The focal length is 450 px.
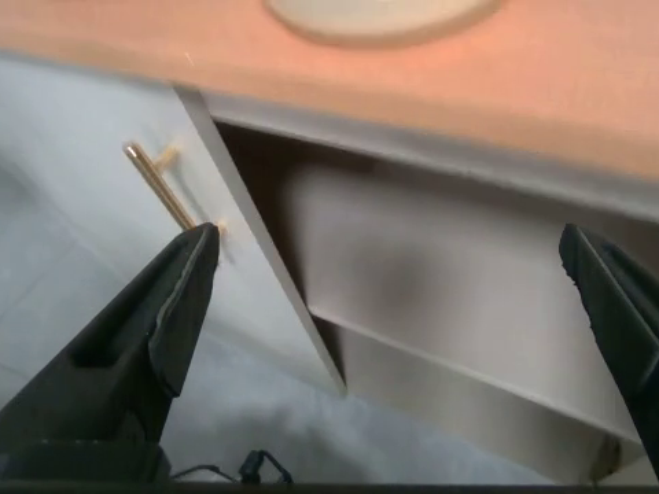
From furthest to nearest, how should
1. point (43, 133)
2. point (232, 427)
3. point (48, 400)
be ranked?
point (232, 427) → point (43, 133) → point (48, 400)

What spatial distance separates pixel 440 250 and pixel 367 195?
13.6cm

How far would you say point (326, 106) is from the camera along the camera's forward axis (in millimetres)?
187

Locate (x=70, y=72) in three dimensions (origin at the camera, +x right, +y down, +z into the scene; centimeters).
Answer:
(-16.4, -11.2, 29.6)

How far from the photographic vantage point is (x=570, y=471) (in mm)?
605

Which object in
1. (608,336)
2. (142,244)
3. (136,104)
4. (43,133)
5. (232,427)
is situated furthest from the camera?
(232,427)

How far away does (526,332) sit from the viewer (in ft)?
1.536

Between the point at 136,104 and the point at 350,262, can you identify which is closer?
the point at 136,104

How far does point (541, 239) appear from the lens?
0.533 meters

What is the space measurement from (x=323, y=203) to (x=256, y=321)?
18.8 centimetres

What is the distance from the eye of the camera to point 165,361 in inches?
3.53

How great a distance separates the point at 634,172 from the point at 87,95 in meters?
0.325

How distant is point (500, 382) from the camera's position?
17.60 inches

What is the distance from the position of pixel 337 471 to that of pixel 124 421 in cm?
81.2

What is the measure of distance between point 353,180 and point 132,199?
306 mm

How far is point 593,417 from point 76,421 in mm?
463

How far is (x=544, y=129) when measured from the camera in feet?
0.483

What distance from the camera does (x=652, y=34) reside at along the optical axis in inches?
6.37

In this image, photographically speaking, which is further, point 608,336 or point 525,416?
point 525,416

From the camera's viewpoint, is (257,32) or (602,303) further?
(257,32)

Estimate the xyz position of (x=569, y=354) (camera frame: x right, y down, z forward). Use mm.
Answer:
(246, 111, 443)

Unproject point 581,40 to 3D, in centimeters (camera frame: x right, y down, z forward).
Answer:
(9.8, -8.0, 16.6)

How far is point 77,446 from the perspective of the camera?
0.213ft
